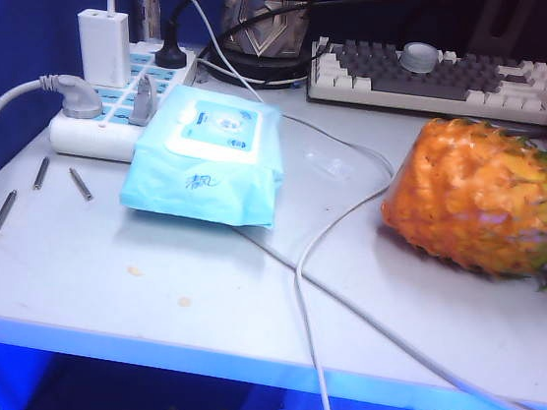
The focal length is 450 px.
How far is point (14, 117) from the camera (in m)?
0.428
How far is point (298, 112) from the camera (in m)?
0.587
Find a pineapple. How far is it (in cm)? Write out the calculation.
Pixel: (473, 202)
Edge pixels: (453, 263), (505, 134)
Size in the image = √((505 − 453)² + (263 − 134)²) = 139 px
Real size ≈ 9.9 cm
Distance from the camera = focal length × real size ÷ size in the image = 450 × 9.9 ÷ 139 = 32.1 cm
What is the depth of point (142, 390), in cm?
58.9
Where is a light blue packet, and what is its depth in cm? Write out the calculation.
Pixel: (208, 158)
Edge pixels: (137, 143), (282, 172)
Size in the image = √((282 − 137)² + (172 − 143)²) = 148 px
Real size ≈ 11.9 cm
Distance from the camera = focal length × real size ÷ size in the image = 450 × 11.9 ÷ 148 = 36.2 cm
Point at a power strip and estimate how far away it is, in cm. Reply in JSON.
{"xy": [105, 118], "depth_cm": 43.5}
